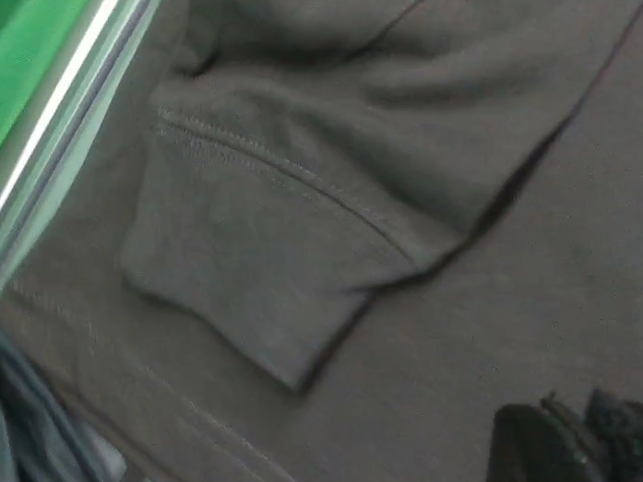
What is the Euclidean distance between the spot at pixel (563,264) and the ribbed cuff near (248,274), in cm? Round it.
9 centimeters
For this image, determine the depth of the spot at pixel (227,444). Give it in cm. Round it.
25 centimeters
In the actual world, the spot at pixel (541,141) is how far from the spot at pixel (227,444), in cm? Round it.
12 centimeters
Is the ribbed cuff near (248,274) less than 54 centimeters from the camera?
yes
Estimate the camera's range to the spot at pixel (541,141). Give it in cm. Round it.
23 centimeters
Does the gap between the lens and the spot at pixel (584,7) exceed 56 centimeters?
no
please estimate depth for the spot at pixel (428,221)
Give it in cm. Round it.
23 centimeters
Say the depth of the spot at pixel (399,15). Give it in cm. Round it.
25 centimeters
